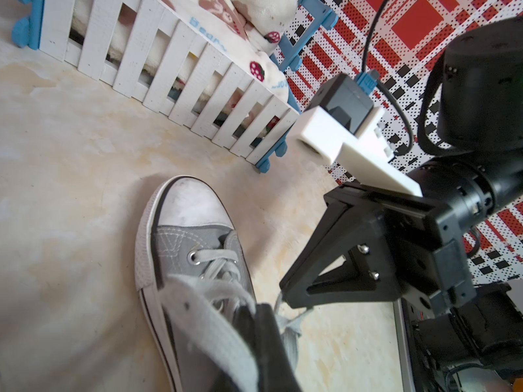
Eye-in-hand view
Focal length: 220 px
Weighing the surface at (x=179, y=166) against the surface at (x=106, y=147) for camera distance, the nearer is the surface at (x=106, y=147).
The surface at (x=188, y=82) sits 244 millimetres from the camera.
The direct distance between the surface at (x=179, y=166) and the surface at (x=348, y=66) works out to 533 millimetres.
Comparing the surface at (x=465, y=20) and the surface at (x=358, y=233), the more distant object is the surface at (x=465, y=20).
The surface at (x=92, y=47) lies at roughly 204 millimetres from the camera.
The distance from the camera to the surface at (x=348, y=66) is 569 millimetres.
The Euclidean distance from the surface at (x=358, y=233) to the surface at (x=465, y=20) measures 595 millimetres.
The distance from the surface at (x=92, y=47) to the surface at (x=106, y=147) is 98 millimetres.
